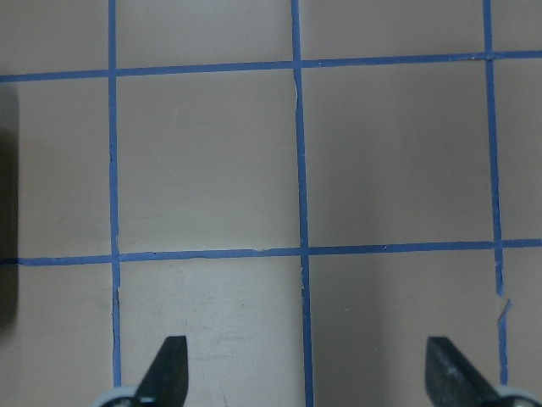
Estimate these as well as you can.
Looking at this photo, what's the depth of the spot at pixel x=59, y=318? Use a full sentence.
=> The depth of the spot at pixel x=59, y=318 is 49.9 cm.
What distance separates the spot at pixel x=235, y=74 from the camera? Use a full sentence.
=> The estimated depth of the spot at pixel x=235, y=74 from the camera is 50.6 cm.
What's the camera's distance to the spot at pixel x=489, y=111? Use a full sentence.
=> Along the camera's viewing axis, the spot at pixel x=489, y=111 is 49.6 cm out.
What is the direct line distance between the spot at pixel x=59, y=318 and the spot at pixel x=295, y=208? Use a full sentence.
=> The 3D distance between the spot at pixel x=59, y=318 and the spot at pixel x=295, y=208 comes to 33.1 cm.
